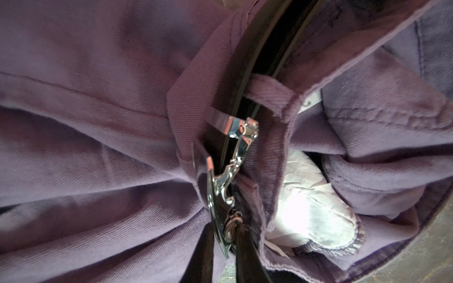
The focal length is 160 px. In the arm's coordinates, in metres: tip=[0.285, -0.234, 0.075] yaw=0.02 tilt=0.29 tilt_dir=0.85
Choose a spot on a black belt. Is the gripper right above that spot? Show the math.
Black belt: pixel (235, 108)
Spot straight below the gripper: (225, 229)
Error right in the image ≈ 0.003 m
Error up in the image ≈ 0.067 m
Image right, in the arm's axes = (cos(yaw), sin(yaw)) = (cos(0.02), sin(0.02)) = (1.000, 0.020)
Image up, in the arm's axes = (-sin(yaw), cos(yaw)) = (-0.020, 1.000)
Move = error right · image right + error up · image up = 0.003 · (1.000, 0.020) + 0.067 · (-0.020, 1.000) = (0.002, 0.067) m
Target = tip + move = (0.285, -0.234) + (0.002, 0.067) = (0.287, -0.167) m
Distance to move = √(0.002² + 0.067²) = 0.067 m
Lined up (within 0.02 m)? 0.067 ≥ 0.02, so no
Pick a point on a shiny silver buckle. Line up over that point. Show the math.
Shiny silver buckle: pixel (239, 129)
Spot straight below the gripper: (225, 229)
Error right in the image ≈ 0.005 m
Error up in the image ≈ 0.059 m
Image right, in the arm's axes = (cos(yaw), sin(yaw)) = (cos(0.02), sin(0.02)) = (1.000, 0.020)
Image up, in the arm's axes = (-sin(yaw), cos(yaw)) = (-0.020, 1.000)
Move = error right · image right + error up · image up = 0.005 · (1.000, 0.020) + 0.059 · (-0.020, 1.000) = (0.004, 0.059) m
Target = tip + move = (0.285, -0.234) + (0.004, 0.059) = (0.289, -0.175) m
Distance to move = √(0.004² + 0.059²) = 0.059 m
Already lined up (within 0.02 m)? 0.059 ≥ 0.02, so no
